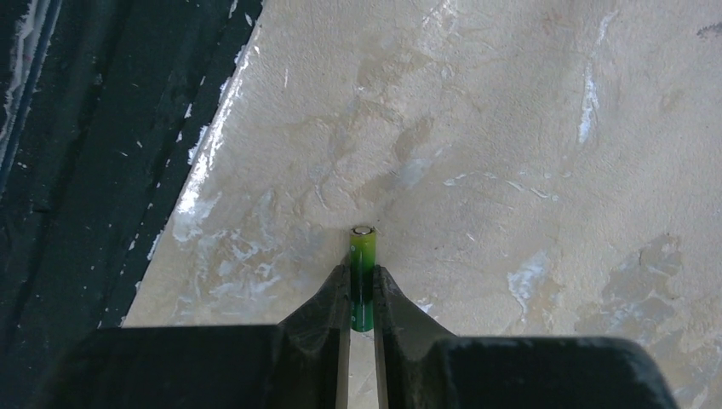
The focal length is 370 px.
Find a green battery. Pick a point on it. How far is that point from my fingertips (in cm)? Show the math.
Where the fingertips would meet: at (363, 275), depth ~ 14.8 cm
Green battery: at (362, 249), depth ~ 14.5 cm
Ahead = object depth - fingertip depth = 14.5 - 14.8 = -0.3 cm
Right of the fingertips ~ 0.0 cm
Down from the fingertips ~ -1.1 cm
Total distance = sqrt(ahead**2 + right**2 + down**2) = sqrt((-0.3)**2 + 0.0**2 + (-1.1)**2) = 1.1 cm
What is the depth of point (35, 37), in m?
0.123
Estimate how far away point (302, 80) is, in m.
0.130
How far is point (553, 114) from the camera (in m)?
0.137
